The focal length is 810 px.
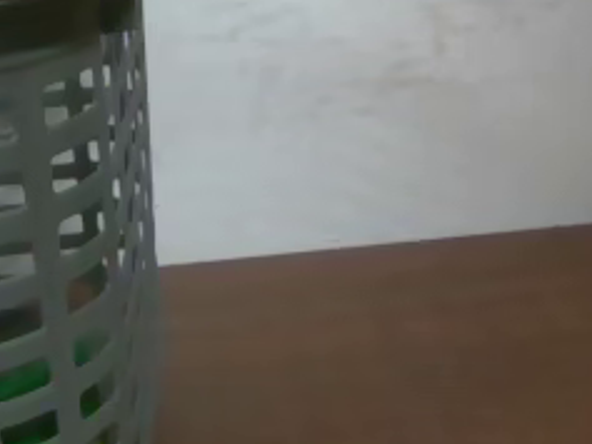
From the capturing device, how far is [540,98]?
0.622 m

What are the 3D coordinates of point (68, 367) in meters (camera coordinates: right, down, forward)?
(-0.078, 0.050, 0.282)

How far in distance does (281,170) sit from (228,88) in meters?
0.078

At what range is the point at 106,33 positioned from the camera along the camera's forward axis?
0.252m

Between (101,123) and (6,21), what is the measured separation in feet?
0.190

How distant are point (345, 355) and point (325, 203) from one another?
15.9cm

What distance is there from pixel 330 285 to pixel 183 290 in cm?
11.1

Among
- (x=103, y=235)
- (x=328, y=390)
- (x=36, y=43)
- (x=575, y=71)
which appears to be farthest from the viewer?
(x=575, y=71)

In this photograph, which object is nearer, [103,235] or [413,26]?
[103,235]

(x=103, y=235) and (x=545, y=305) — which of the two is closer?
(x=103, y=235)

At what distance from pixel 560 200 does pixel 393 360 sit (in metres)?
0.231

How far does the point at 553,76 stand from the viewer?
61.5 cm

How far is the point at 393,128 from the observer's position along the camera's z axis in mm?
625

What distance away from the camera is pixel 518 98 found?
2.038ft

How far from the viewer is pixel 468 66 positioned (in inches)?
23.92

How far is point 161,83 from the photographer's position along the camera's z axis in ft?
1.967

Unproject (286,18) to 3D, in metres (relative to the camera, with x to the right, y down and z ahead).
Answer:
(-0.008, -0.150, 0.583)

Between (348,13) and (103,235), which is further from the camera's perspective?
(348,13)

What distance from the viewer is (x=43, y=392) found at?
0.280 m

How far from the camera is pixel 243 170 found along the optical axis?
0.634 m

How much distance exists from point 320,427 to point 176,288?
204 mm

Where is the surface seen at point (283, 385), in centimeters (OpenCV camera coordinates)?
(-0.8, 9.7, 50.4)

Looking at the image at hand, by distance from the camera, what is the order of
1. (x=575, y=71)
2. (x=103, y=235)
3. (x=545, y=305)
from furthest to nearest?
(x=575, y=71)
(x=545, y=305)
(x=103, y=235)
